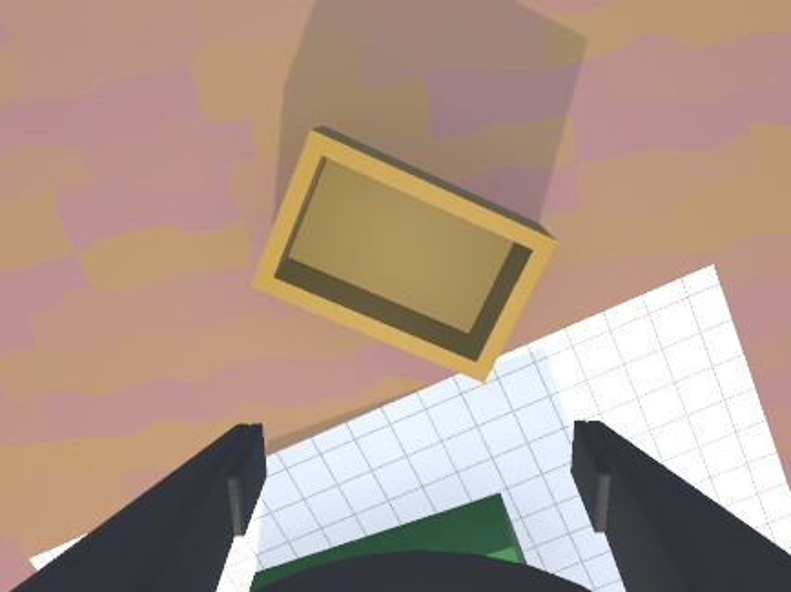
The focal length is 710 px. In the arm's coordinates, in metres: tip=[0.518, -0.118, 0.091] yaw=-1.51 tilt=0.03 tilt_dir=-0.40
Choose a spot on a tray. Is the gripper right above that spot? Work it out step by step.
Tray: pixel (401, 254)
Spot straight below the gripper: (412, 277)
Gap right in the image ≈ -0.003 m
Gap up in the image ≈ 0.010 m
Image right, in the arm's axes = (cos(yaw), sin(yaw)) = (cos(-1.51), sin(-1.51)) = (0.061, -0.998)
Image up, in the arm's axes = (-sin(yaw), cos(yaw)) = (0.998, 0.061)
Move = gap right · image right + gap up · image up = -0.003 · (0.061, -0.998) + 0.010 · (0.998, 0.061) = (0.010, 0.004) m
Target = tip + move = (0.518, -0.118) + (0.010, 0.004) = (0.528, -0.114) m
Length of the move = √(0.010² + 0.004²) = 0.011 m
Lined up (within 0.02 m)? 0.011 < 0.02, so yes
